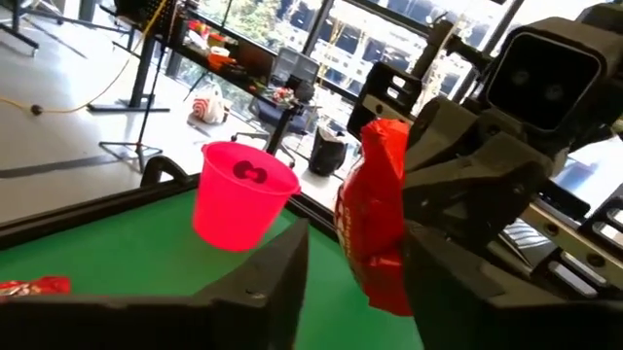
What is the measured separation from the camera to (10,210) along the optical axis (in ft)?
4.379

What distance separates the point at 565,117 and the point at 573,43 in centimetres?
3.5

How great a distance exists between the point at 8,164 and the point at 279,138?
1.476 m

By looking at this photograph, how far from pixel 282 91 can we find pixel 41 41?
2823 millimetres

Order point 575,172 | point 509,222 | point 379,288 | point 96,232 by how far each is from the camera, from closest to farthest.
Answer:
point 379,288
point 509,222
point 96,232
point 575,172

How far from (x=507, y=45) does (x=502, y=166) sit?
0.225ft

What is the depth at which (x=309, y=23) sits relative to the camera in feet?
10.787

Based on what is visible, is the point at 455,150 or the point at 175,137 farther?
the point at 175,137

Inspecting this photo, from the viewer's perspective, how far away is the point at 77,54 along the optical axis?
3192 millimetres

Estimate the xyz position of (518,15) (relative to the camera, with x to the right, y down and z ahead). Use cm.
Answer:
(190.1, -152.2, 290.5)

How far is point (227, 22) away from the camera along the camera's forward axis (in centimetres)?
351.2

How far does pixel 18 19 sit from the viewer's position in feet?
9.543

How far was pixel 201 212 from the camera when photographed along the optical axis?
442 millimetres

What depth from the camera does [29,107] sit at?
80.93 inches

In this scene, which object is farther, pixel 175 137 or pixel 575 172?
pixel 575 172

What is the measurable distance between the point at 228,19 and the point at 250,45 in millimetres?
1764

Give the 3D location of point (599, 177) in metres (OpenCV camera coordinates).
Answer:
(2.637, -0.006, 2.886)

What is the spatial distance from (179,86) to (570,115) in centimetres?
410.2

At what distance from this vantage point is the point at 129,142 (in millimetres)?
2218

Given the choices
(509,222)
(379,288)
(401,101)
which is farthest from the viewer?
(401,101)

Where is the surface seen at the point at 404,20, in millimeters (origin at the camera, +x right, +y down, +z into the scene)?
(884, -1546, 3076)

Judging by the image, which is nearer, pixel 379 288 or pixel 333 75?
pixel 379 288

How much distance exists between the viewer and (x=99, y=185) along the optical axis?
67.78 inches
